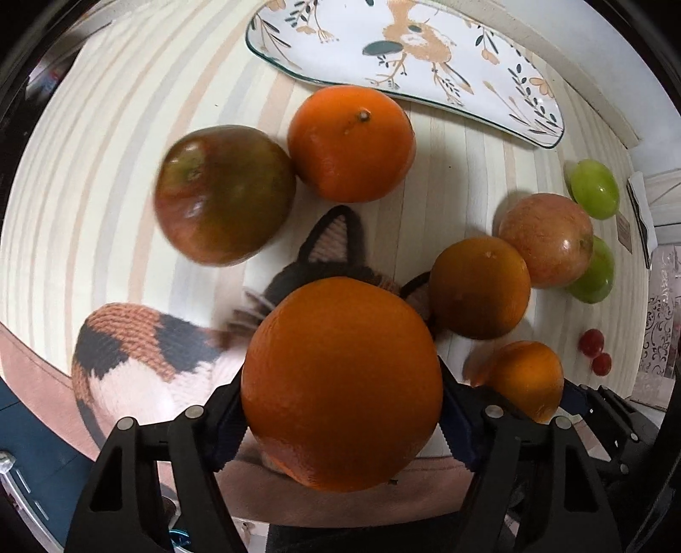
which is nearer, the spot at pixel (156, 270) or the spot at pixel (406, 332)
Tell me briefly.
Should be the spot at pixel (406, 332).
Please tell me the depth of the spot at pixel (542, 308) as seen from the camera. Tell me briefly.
15.6 cm.
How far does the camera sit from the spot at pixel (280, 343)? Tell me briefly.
7.7 cm.
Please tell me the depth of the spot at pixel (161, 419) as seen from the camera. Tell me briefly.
Somewhere near 12.3 cm.
